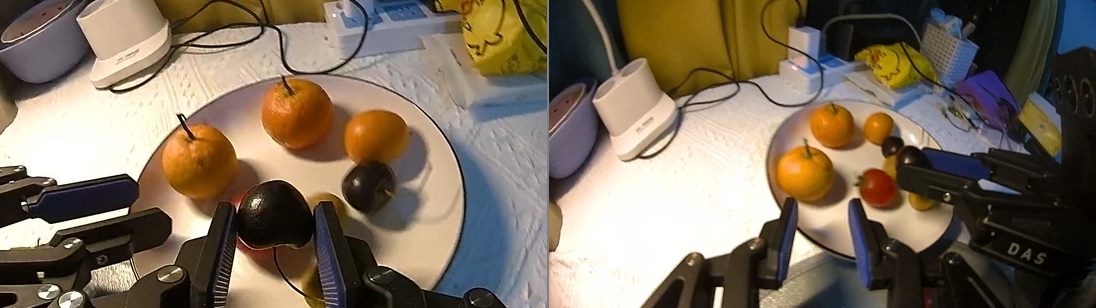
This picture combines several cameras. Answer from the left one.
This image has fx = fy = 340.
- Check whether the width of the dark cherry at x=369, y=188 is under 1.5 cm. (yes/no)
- No
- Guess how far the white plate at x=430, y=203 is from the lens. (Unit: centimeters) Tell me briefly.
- It's about 15.8 cm away.
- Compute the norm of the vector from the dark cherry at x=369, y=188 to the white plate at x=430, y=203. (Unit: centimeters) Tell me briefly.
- roughly 3.6 cm
